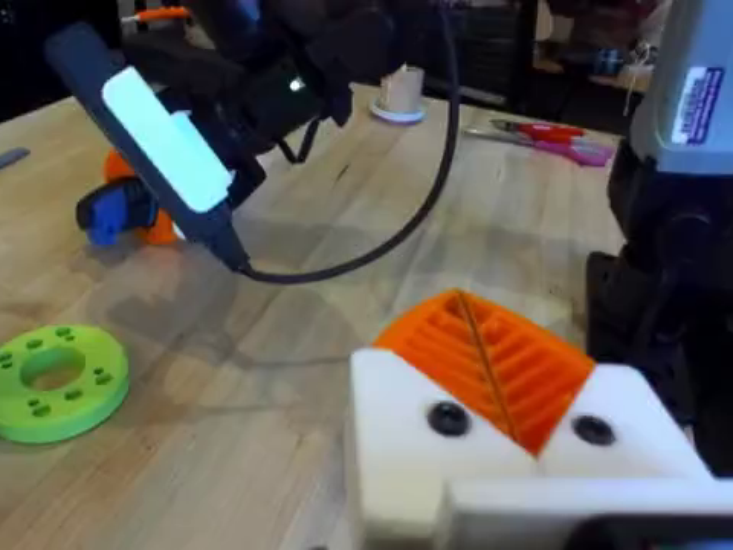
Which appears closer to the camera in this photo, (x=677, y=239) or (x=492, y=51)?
(x=677, y=239)

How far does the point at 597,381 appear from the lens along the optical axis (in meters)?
0.13

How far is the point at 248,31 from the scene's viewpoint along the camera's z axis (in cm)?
33.7

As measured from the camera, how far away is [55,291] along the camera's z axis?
42.5 cm

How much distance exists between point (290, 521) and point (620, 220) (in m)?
0.32

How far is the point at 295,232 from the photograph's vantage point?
53.9cm

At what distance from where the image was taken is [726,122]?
36.7 centimetres

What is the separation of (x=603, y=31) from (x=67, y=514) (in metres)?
2.02

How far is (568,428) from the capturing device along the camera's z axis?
11.5cm

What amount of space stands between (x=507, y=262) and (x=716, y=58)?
238 millimetres

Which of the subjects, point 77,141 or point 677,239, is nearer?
point 677,239

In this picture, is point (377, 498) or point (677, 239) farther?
point (677, 239)

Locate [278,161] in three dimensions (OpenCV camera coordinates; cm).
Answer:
(-10.6, -13.7, 66.5)

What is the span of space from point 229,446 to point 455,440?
25.4 cm

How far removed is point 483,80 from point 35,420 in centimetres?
161.9

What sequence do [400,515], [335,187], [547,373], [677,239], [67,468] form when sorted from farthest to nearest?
[335,187], [677,239], [67,468], [547,373], [400,515]

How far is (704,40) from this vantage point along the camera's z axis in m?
0.34

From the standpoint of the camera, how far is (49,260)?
0.46m

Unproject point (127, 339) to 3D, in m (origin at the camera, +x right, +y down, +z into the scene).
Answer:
(-0.174, 0.047, 0.392)

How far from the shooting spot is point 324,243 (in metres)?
0.53

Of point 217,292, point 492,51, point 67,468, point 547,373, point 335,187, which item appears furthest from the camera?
point 492,51

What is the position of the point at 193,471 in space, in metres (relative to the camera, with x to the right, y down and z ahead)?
(-0.100, 0.113, 0.314)

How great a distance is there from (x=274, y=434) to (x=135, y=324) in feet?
0.48
